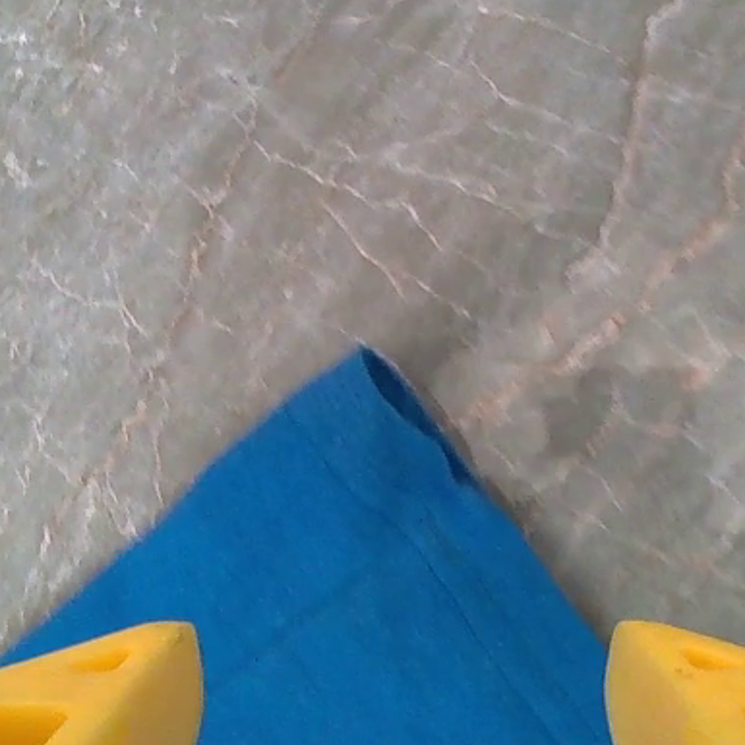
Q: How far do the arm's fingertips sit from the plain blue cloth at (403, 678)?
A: 5.4 centimetres
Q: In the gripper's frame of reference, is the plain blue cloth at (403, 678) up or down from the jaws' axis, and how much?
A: 4.2 centimetres down
